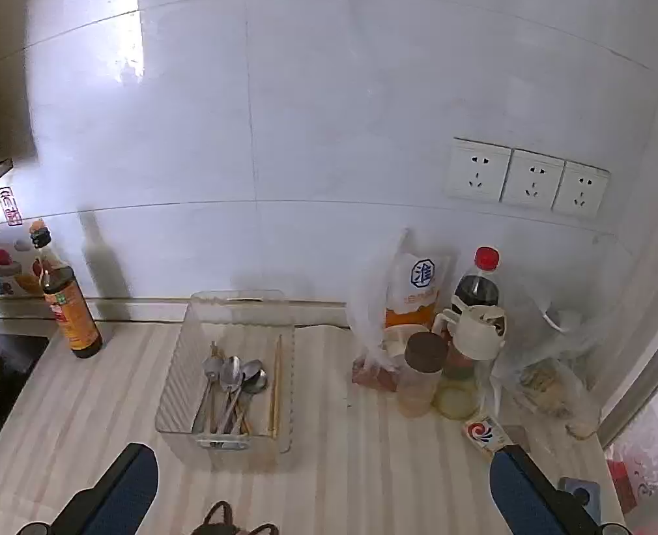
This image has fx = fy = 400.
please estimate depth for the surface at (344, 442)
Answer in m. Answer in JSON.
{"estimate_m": 0.483}
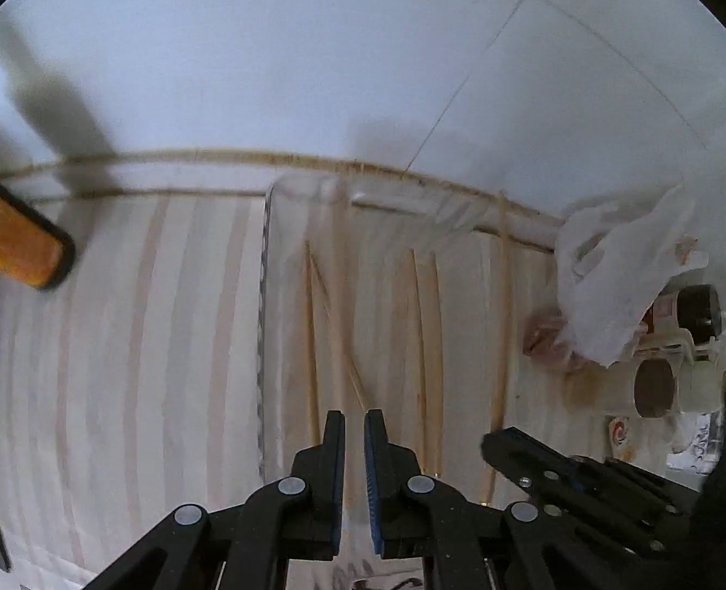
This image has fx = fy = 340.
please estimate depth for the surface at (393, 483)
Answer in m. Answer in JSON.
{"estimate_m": 0.075}
